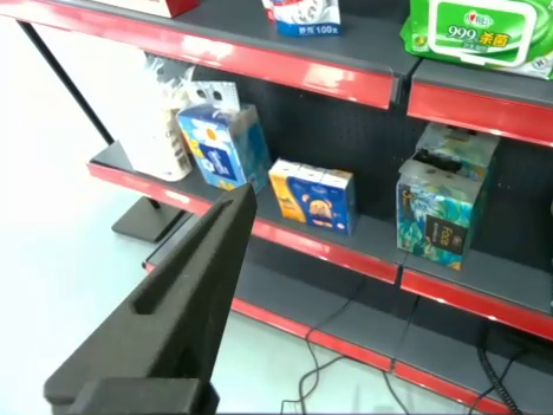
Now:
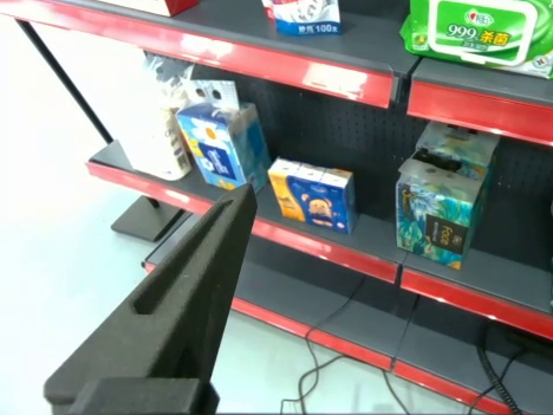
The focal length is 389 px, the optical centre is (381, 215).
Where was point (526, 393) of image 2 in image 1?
[526, 393]
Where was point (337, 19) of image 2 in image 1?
[337, 20]
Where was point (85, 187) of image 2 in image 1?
[86, 188]
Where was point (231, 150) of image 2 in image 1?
[231, 151]
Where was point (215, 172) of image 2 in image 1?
[216, 172]
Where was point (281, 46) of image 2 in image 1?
[281, 47]
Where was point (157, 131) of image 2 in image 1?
[158, 132]
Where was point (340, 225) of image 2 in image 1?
[341, 226]
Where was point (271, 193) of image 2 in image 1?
[271, 193]
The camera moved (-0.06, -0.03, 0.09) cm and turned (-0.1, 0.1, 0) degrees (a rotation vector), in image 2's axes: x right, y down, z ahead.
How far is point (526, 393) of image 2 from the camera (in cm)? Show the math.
Same point in image 1: (526, 393)
Lens distortion: small
Without the rotation = (526, 393) rotated by (0.1, -0.1, 0) degrees = (525, 392)
Shift in x = 525 - 526 = -1 px, too small to triangulate
Depth by eye ~ 91.5 cm
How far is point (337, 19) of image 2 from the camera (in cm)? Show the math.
Same point in image 1: (337, 20)
Lens distortion: small
Without the rotation = (337, 20) rotated by (0.1, -0.1, 0) degrees = (336, 19)
Shift in x = 336 - 337 = -1 px, too small to triangulate
Depth by eye ~ 50.7 cm
